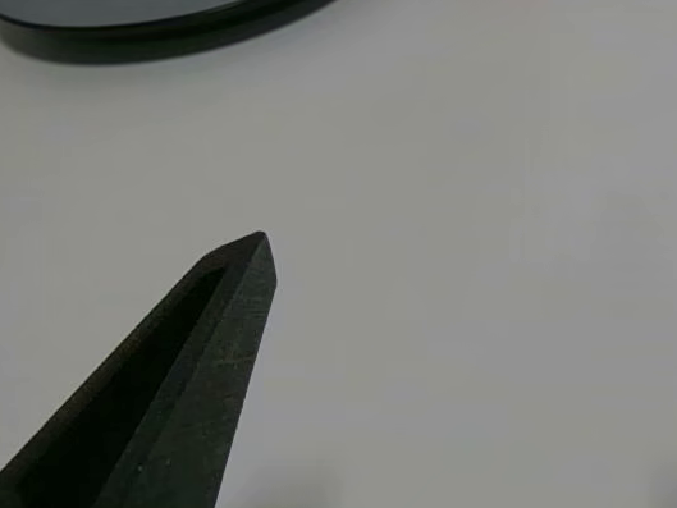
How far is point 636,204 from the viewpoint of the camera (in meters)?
0.282

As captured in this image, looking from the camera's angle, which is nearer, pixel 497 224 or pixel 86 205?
pixel 497 224

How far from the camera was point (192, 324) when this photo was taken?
11.4 centimetres

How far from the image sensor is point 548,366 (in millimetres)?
234

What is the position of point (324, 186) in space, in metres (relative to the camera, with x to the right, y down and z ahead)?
(-0.004, -0.026, 0.332)

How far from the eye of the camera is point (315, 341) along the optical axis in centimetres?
26.5

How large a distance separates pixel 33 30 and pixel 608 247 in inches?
12.94

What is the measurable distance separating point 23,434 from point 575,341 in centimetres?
16.3

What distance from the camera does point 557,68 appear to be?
37.0cm

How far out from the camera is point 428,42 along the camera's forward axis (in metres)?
0.412

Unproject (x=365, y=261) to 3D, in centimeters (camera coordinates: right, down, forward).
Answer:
(1.0, 0.3, 28.9)

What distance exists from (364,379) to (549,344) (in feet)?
0.183

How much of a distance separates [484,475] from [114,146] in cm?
24.5

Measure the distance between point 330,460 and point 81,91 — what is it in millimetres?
276

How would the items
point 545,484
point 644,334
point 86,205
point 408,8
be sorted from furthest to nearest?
point 408,8
point 86,205
point 644,334
point 545,484

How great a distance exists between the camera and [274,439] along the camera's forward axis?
238mm

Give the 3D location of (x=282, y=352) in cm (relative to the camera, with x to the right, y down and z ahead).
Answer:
(-1.6, 3.0, 26.4)

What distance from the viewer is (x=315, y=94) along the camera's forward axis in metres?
0.392

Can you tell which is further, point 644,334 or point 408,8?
point 408,8

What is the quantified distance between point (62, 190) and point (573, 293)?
0.218 meters

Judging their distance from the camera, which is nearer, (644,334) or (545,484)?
(545,484)

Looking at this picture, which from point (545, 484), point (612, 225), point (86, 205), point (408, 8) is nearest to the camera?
point (545, 484)

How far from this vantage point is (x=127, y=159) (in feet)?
1.240
